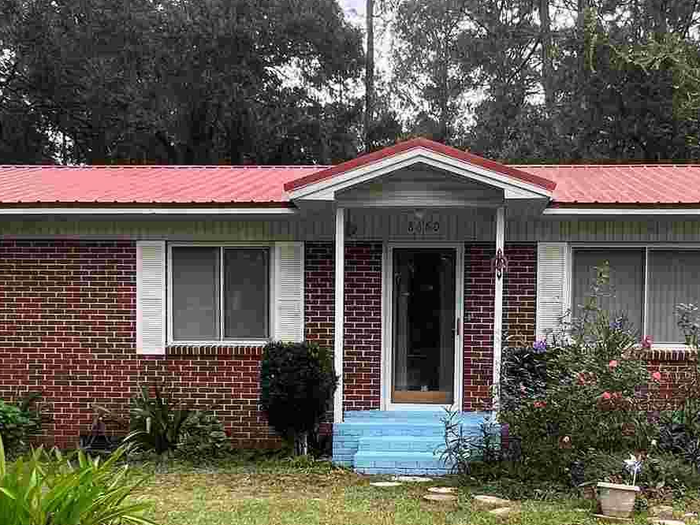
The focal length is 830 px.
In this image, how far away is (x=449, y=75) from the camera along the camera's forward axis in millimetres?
28758

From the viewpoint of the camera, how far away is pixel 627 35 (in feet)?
84.3

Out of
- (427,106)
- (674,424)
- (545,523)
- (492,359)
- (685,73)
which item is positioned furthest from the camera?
(427,106)

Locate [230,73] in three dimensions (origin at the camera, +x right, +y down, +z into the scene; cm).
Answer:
(-308, -483, 2333)

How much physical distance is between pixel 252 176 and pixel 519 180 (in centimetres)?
471

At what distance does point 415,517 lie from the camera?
6497mm

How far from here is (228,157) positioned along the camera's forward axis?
79.0 feet

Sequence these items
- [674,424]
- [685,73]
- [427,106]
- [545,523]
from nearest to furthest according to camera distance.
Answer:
[545,523] → [674,424] → [685,73] → [427,106]

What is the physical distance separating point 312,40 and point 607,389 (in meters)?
18.2

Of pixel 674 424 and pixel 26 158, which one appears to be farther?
pixel 26 158

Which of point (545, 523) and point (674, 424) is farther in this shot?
point (674, 424)

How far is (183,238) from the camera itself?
34.7 ft

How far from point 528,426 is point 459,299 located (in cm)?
284

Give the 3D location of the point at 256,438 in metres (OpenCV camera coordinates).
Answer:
(-1.15, 2.21, 10.19)

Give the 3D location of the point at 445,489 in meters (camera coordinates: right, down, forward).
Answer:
(0.94, 2.21, 7.74)

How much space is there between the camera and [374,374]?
10.2 m

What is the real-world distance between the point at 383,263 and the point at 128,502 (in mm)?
4798

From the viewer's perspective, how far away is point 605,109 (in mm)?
22713

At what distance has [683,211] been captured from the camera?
9.40 metres

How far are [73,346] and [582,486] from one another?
6.51m

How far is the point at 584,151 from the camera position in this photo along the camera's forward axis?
2274 centimetres

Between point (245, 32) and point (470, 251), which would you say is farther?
point (245, 32)

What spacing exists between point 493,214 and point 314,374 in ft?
9.65
